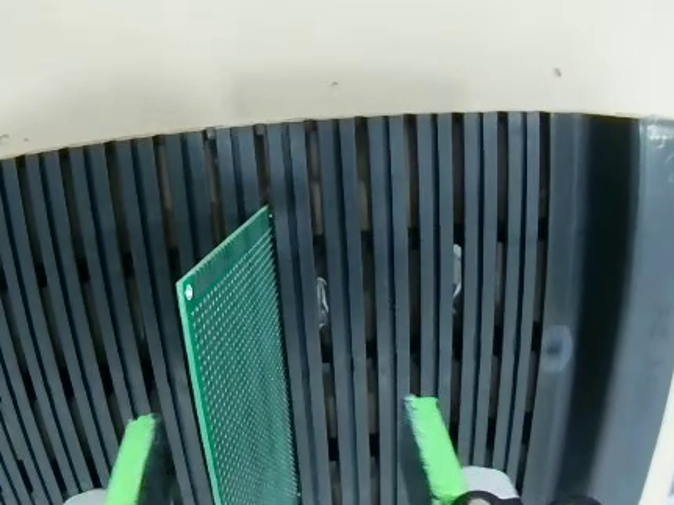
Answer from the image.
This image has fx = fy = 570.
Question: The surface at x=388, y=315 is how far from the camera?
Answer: Roughly 0.191 meters.

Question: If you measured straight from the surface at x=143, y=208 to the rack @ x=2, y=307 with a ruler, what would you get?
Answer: Roughly 0.064 meters.

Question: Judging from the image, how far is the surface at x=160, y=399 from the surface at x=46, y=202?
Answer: Roughly 0.080 meters.

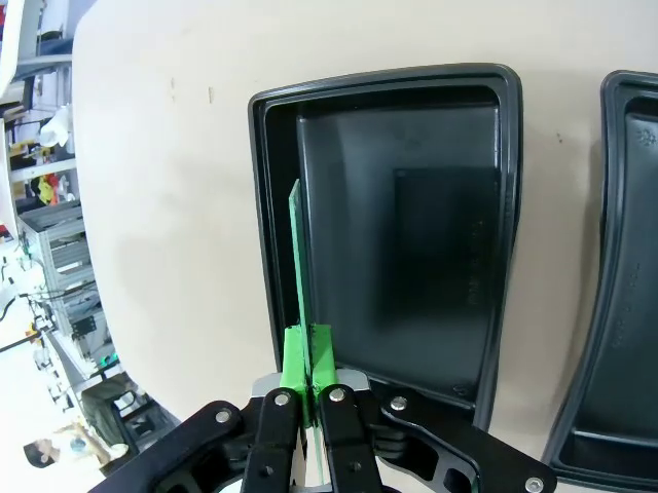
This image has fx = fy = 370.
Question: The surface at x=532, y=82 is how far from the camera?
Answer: Roughly 0.134 meters.

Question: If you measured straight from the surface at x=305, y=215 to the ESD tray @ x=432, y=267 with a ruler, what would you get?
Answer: Roughly 0.082 meters.

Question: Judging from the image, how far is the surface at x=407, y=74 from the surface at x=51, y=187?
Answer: Roughly 3.919 meters.

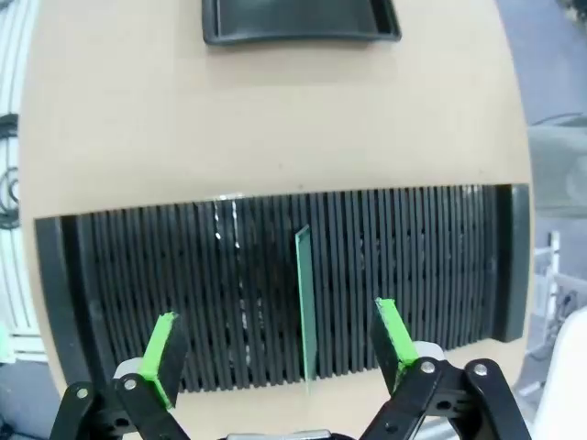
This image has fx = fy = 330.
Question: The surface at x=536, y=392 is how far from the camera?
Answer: Roughly 1.489 meters.

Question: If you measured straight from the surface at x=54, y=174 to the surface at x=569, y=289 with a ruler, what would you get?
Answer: Roughly 2.166 meters.

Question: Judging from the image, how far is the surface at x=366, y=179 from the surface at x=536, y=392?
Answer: Roughly 2.149 meters.

